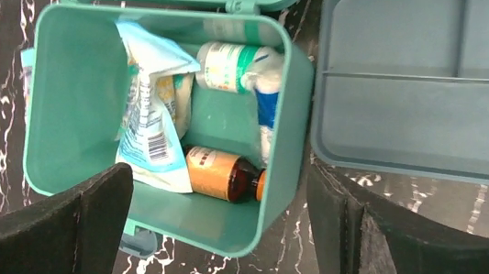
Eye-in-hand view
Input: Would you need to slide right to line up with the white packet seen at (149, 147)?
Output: no
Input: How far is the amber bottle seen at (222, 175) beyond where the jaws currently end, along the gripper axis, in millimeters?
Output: approximately 91 mm
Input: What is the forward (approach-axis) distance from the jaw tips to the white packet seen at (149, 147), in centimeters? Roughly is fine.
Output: approximately 11 cm
